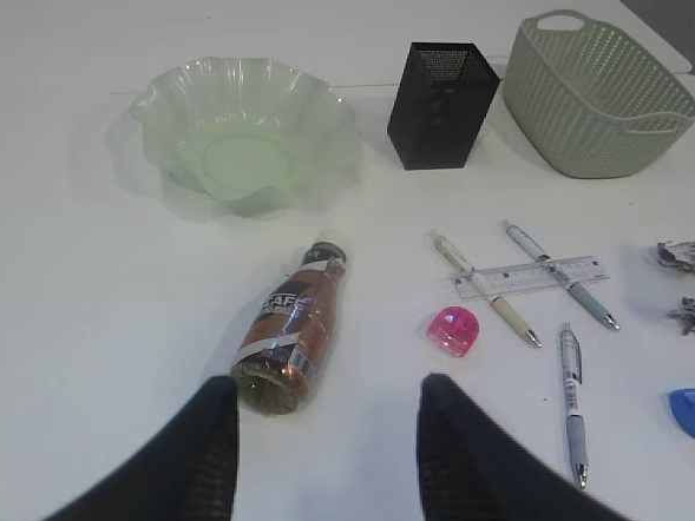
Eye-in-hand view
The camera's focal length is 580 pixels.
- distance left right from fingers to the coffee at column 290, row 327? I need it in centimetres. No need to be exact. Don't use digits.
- two centimetres to the left
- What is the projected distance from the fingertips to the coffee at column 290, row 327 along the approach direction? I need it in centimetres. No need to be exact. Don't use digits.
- twenty-six centimetres
